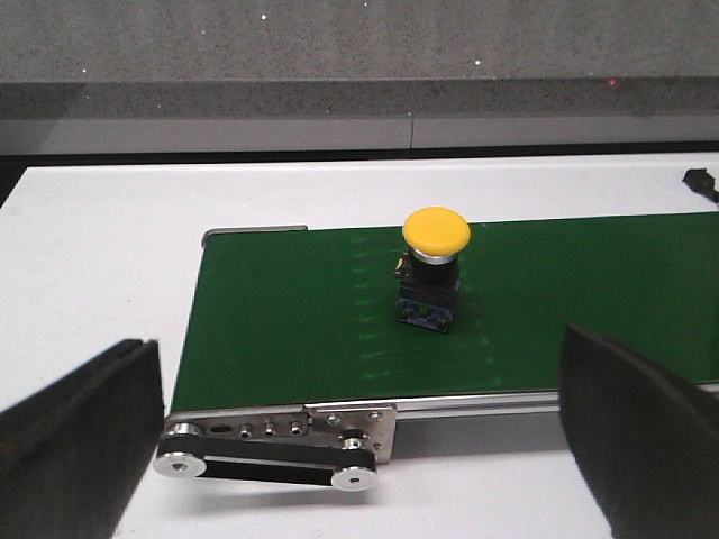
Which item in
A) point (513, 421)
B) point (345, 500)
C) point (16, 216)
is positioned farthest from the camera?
point (16, 216)

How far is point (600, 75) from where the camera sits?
0.54 meters

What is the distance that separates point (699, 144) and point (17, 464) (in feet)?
2.31

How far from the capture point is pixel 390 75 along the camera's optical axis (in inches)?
21.41

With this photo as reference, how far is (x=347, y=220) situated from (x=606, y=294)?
0.25 meters

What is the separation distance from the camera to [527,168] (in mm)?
594

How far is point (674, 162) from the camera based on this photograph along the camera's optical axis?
601mm

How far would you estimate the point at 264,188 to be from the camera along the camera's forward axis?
0.57m

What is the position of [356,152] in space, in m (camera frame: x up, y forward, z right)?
(0.102, 0.606, -0.004)

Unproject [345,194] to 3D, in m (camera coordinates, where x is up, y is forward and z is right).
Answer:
(0.051, 0.563, -0.015)

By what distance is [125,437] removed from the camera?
84 mm

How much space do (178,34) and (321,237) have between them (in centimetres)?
34.2

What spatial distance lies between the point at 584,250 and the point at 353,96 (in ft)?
0.90

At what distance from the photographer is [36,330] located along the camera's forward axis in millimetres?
436

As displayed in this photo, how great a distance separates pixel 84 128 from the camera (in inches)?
22.51

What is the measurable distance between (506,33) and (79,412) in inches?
24.73

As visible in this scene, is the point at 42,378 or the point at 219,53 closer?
the point at 42,378

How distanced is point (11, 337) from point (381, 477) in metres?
0.30

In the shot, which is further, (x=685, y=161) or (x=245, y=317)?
(x=685, y=161)

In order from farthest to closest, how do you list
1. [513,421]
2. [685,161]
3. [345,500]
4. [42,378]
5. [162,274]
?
[685,161] > [162,274] > [42,378] > [513,421] > [345,500]

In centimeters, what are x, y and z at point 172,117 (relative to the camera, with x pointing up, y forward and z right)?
(13.0, 56.5, -19.2)

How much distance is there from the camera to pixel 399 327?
0.35 metres

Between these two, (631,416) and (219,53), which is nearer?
(631,416)
